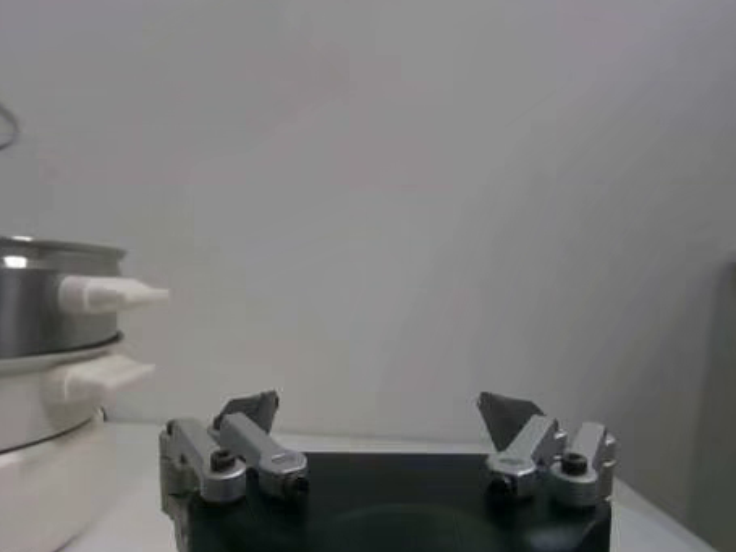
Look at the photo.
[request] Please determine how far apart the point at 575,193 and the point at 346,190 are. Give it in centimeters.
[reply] About 30.6 centimeters apart.
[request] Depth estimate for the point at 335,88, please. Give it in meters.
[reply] The camera is 0.700 meters from the point at 335,88.
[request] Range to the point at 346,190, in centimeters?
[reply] It's about 70.4 centimeters away.
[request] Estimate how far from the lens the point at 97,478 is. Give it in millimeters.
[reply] The point at 97,478 sits about 400 millimeters away.
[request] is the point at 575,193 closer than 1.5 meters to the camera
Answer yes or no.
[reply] Yes.
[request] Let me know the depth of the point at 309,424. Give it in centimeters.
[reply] Roughly 70.5 centimeters.
